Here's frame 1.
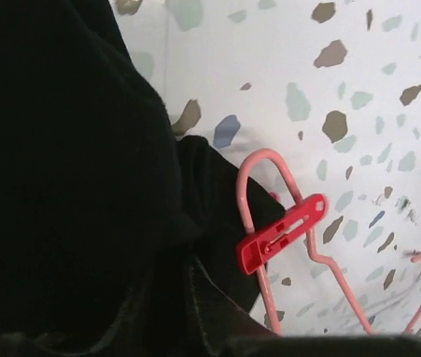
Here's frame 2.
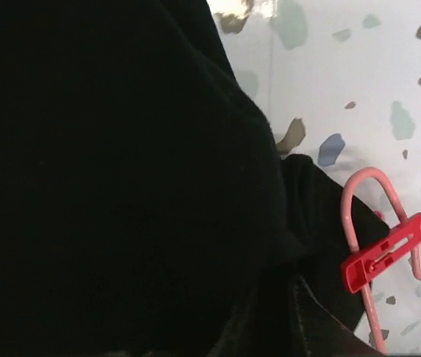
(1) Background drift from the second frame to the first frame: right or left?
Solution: left
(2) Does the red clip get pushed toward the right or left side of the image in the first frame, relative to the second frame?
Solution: left
